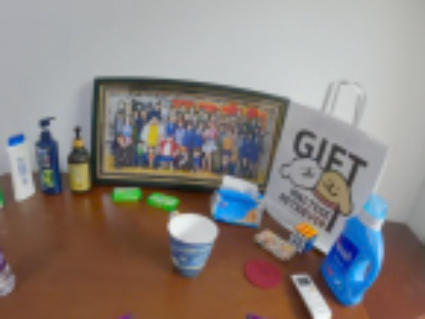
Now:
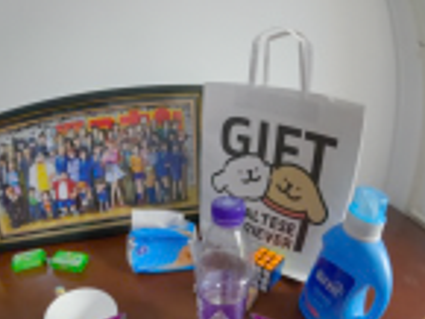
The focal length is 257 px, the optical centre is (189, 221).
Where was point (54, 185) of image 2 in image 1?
[160, 143]
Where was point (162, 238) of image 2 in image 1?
[239, 200]
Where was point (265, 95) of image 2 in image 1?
[329, 121]
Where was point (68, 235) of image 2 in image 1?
[161, 183]
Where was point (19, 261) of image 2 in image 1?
[119, 193]
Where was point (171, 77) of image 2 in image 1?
[263, 85]
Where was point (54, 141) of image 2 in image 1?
[168, 111]
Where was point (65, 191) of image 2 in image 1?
[169, 150]
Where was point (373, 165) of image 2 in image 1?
[404, 192]
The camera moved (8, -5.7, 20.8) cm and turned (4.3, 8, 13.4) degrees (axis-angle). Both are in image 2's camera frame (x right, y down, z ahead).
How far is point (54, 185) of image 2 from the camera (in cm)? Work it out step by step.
Match in image 1: (160, 143)
Lens distortion: too large to triangulate
Estimated depth ≈ 53.9 cm
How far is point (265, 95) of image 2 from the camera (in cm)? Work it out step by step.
Match in image 1: (329, 121)
Lens distortion: too large to triangulate
Estimated depth ≈ 37.4 cm
